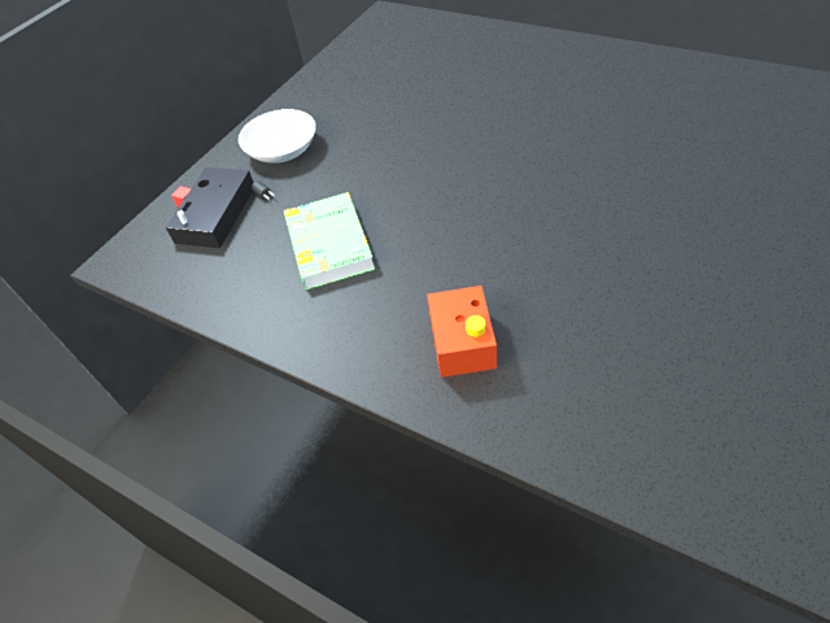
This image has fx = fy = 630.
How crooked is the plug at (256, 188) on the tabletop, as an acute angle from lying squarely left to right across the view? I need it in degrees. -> 47
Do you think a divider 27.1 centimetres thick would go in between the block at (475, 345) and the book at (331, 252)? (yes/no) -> No
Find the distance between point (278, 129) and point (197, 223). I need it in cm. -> 34.1
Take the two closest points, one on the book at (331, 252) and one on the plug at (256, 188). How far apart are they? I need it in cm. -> 7.4
